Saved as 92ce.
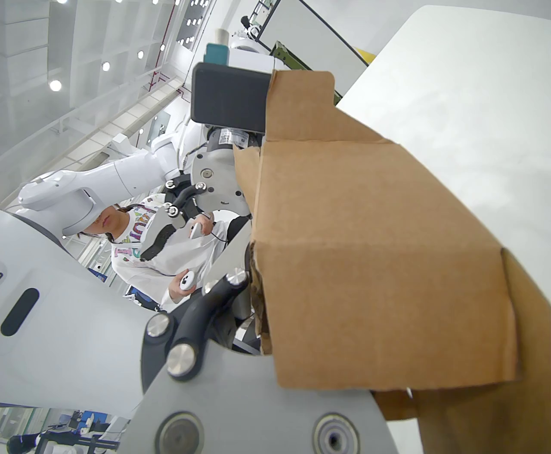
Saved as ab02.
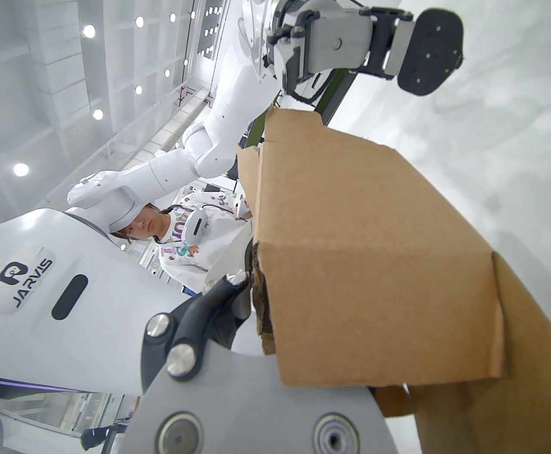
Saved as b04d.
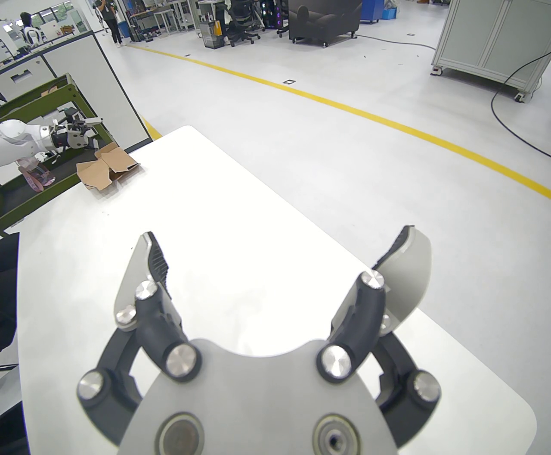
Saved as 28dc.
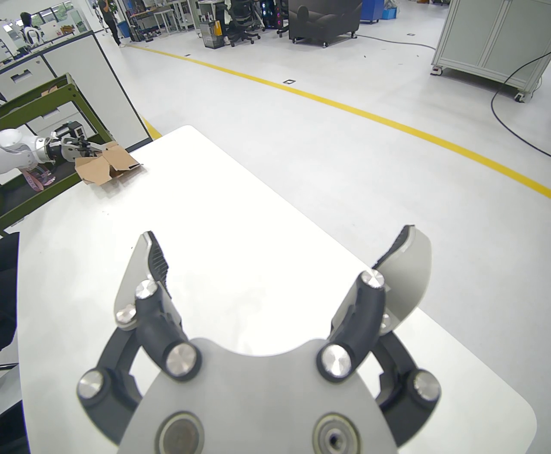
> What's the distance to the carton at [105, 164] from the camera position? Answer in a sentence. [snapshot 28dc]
Its depth is about 0.548 m.
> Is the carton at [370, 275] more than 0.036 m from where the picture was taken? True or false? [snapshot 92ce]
true
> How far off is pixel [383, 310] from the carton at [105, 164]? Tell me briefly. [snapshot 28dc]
~0.714 m
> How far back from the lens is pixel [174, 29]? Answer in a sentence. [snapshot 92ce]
Pixel [174, 29] sits about 5.237 m away.
